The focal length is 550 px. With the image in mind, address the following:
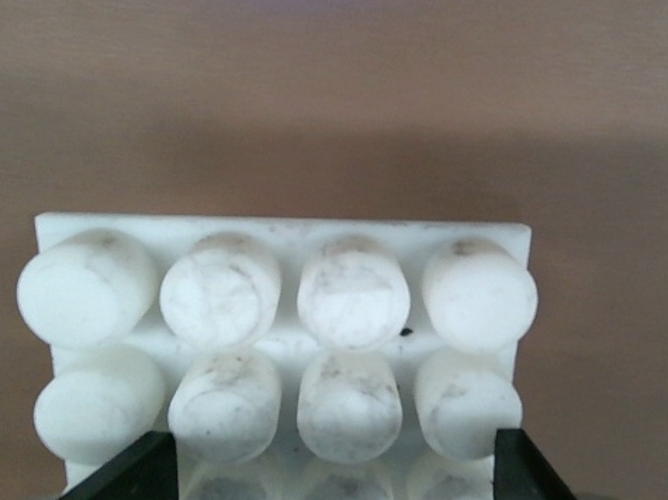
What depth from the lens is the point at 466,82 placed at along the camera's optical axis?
13.8cm

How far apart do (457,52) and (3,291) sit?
137 millimetres

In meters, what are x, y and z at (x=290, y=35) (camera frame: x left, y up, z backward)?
(0.011, 0.054, -0.135)

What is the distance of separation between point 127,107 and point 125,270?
1.66 inches

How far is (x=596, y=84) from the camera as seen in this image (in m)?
0.138

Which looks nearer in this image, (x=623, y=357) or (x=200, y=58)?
(x=200, y=58)

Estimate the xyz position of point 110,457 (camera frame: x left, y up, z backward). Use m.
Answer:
(0.056, -0.052, -0.141)

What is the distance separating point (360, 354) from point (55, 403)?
7.5cm

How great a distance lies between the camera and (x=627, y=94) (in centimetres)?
13.9

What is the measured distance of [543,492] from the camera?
109 millimetres

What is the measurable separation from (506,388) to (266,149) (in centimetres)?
8.6

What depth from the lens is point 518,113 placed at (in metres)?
0.140

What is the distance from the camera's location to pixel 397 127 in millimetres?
142

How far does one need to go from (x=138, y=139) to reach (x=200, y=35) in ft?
0.101

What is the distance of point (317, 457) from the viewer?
153 millimetres

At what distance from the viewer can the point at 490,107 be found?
0.140m

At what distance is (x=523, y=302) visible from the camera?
12.5 cm

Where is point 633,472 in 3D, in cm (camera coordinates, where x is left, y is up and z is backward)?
(-9.8, -7.3, -17.2)

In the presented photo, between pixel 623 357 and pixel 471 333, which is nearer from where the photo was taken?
pixel 471 333

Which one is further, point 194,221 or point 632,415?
point 632,415
